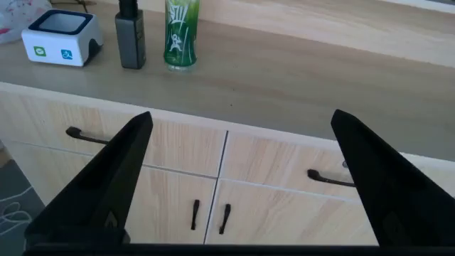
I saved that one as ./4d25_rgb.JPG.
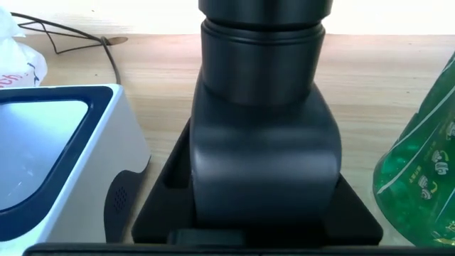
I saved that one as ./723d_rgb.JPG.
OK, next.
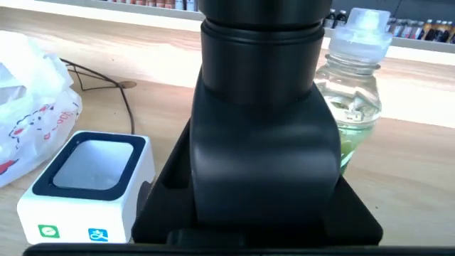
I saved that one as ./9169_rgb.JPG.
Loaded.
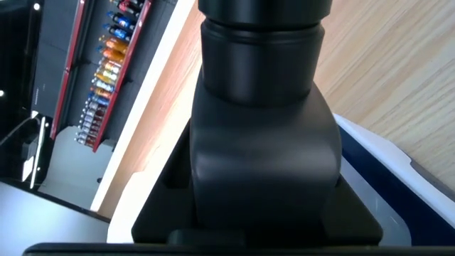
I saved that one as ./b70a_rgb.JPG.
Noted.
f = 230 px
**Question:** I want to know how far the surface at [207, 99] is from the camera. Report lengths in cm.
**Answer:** around 6.8 centimetres

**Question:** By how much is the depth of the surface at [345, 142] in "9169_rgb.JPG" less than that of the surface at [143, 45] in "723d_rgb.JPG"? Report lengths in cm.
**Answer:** 22.6 centimetres

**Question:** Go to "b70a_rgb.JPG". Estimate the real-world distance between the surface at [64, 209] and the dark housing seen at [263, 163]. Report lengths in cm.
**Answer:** around 67.5 centimetres

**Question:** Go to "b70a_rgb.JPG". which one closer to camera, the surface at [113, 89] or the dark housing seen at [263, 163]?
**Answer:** the dark housing seen at [263, 163]

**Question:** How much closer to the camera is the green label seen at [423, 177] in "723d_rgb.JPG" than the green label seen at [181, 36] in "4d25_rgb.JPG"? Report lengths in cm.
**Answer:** 33.3 centimetres

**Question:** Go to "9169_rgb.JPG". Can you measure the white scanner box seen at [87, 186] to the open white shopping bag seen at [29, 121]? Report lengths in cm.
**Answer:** around 17.1 centimetres

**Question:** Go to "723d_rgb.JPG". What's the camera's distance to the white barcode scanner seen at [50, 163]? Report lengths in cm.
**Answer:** around 11.2 centimetres

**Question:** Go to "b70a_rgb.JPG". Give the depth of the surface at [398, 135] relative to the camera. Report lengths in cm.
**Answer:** around 18.3 centimetres

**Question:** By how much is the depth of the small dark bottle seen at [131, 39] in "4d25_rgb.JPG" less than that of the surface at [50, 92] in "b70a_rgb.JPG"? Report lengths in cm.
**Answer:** 174.4 centimetres

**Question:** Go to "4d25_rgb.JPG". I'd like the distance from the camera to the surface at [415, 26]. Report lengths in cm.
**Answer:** around 68.9 centimetres

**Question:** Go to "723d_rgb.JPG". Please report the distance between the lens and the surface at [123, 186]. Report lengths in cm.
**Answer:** around 14.1 centimetres

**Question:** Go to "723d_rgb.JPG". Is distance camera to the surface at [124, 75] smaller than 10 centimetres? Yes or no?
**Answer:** no

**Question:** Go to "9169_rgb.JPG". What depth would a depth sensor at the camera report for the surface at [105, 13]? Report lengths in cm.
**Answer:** around 41.9 centimetres

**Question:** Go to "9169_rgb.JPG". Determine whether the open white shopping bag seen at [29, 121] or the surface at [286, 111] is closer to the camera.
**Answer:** the surface at [286, 111]

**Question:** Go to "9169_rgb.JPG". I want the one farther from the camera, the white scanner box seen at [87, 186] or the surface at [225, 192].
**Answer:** the white scanner box seen at [87, 186]

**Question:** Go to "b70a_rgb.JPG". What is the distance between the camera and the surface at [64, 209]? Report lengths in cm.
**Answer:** around 56.4 centimetres

